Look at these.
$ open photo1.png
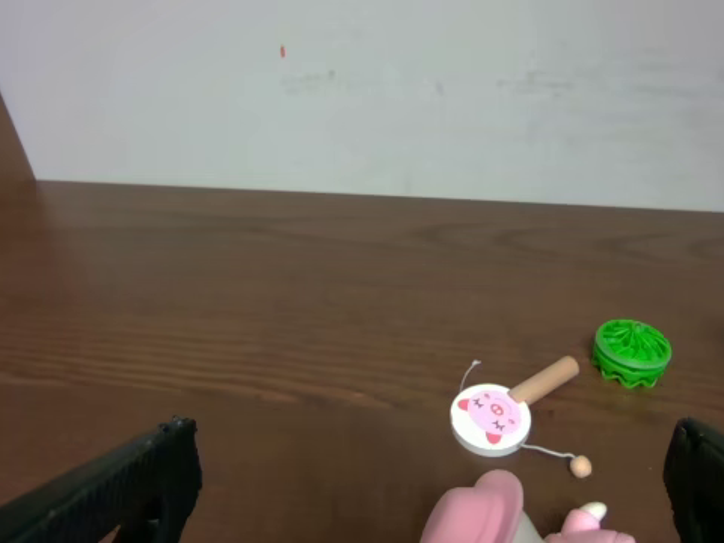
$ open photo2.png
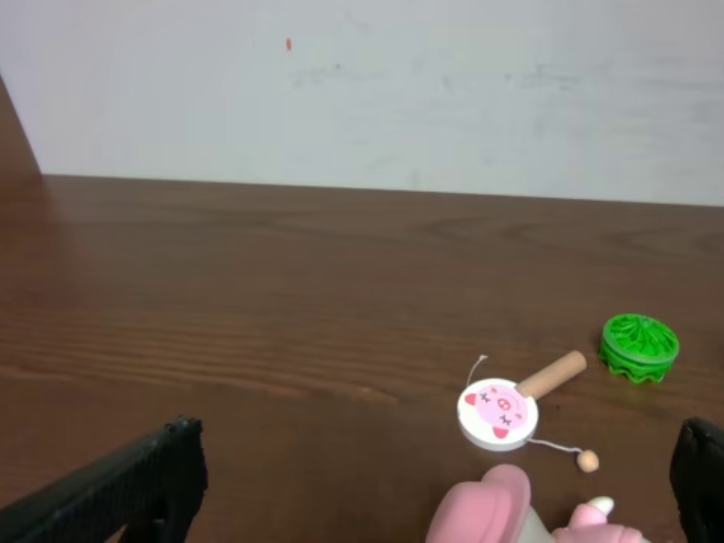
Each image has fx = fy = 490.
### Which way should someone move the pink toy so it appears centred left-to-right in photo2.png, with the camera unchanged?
Left.

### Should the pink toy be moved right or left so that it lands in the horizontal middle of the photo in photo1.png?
Left.

